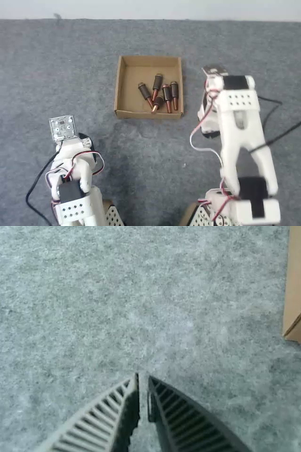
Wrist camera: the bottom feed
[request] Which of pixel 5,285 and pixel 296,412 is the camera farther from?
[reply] Pixel 5,285.
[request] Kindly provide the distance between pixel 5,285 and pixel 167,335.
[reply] Approximately 11.2 cm.
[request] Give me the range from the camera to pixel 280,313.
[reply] Approximately 17.8 cm.
